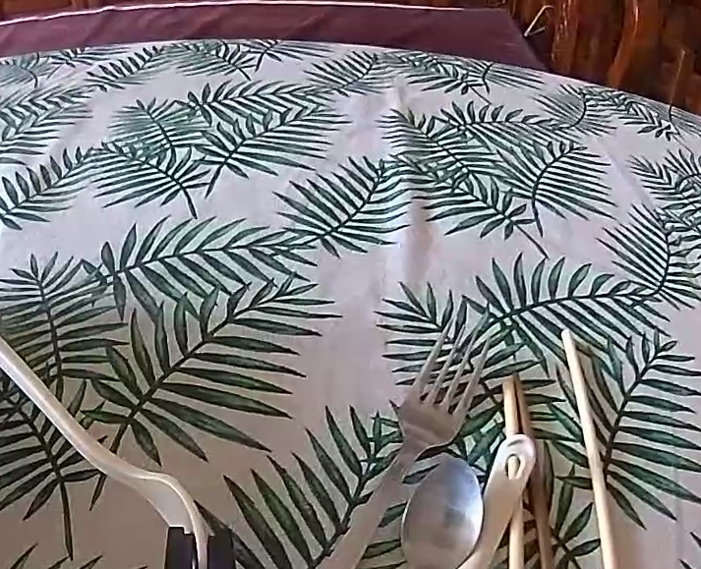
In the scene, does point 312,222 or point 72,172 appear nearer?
point 312,222

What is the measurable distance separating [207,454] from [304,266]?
12.3cm

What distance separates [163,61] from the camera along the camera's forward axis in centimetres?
53.9

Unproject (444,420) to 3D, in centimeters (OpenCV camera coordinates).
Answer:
(4.1, 5.6, 25.2)

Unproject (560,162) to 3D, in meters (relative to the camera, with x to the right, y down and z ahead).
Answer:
(0.164, -0.097, 0.441)

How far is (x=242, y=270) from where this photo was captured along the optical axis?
314mm

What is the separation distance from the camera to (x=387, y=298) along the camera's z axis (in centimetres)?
30.7

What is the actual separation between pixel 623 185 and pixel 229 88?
32.4 centimetres

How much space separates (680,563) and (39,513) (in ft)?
0.88

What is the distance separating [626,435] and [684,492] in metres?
0.04

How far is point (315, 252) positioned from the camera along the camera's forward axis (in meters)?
0.33

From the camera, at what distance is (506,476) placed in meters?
0.22

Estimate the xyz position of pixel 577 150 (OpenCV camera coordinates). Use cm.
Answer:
(18.7, -11.2, 46.0)

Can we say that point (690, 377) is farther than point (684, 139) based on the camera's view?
No

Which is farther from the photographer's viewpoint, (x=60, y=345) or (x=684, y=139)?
(x=684, y=139)

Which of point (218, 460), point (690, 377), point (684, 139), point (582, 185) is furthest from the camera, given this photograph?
point (684, 139)

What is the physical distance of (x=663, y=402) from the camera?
27.5 centimetres

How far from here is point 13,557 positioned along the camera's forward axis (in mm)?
184

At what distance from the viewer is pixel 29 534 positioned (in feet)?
0.63

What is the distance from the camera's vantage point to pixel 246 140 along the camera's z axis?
1.361 feet

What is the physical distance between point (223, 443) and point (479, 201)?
233 millimetres

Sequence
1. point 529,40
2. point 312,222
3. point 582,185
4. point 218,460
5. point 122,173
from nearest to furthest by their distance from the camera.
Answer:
1. point 218,460
2. point 312,222
3. point 122,173
4. point 582,185
5. point 529,40

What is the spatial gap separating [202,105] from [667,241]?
361 mm
